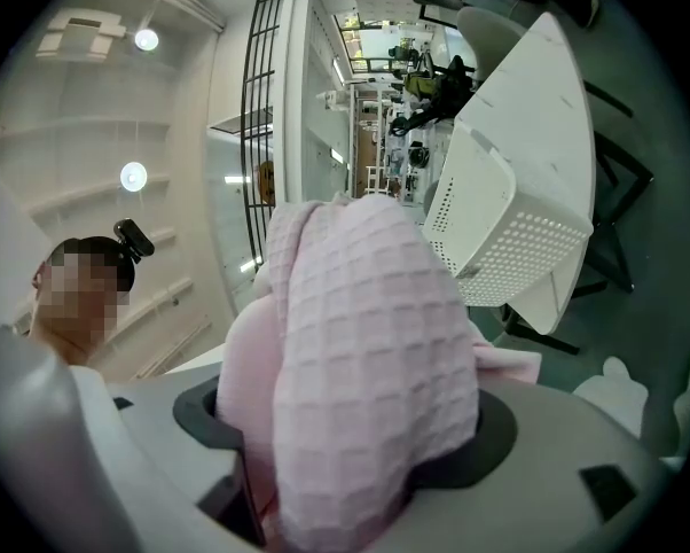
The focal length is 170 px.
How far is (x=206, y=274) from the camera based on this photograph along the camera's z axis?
4.125 m

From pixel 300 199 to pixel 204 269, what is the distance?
11.816 feet

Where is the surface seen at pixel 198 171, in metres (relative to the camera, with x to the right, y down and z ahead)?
(-3.370, -2.452, 2.908)

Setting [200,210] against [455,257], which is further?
[200,210]

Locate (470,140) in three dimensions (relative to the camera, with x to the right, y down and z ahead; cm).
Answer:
(28.0, -29.8, 27.8)

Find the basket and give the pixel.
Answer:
[499, 231]

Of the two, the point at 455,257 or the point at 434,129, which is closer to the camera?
the point at 455,257

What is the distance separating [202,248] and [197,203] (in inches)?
46.30

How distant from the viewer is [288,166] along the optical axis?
8.447 ft

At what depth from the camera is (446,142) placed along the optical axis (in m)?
2.230

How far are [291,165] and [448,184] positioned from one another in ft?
9.707

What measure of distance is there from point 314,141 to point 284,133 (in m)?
0.887

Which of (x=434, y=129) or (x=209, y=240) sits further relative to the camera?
(x=209, y=240)

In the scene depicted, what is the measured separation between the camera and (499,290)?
310 mm

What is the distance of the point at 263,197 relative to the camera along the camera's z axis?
3221mm

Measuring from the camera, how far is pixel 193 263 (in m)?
3.990

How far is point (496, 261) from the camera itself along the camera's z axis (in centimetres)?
23.5

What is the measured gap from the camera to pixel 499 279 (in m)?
0.275
